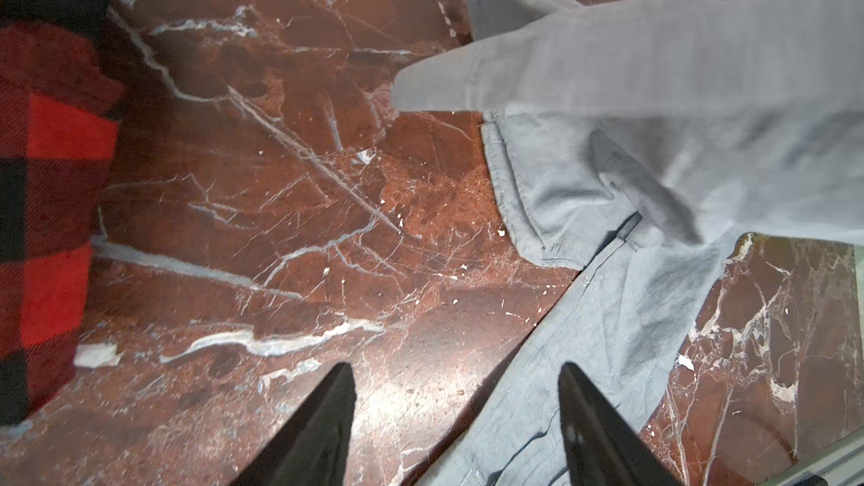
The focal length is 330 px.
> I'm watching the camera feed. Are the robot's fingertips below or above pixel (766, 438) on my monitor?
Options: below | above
above
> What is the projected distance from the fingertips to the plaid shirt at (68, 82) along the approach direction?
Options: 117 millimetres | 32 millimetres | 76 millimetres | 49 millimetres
76 millimetres
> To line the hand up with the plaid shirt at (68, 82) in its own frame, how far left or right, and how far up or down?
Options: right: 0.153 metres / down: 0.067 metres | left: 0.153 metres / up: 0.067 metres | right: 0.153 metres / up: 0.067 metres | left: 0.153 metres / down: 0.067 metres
left: 0.153 metres / up: 0.067 metres
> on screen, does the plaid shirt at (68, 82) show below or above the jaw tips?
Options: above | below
above
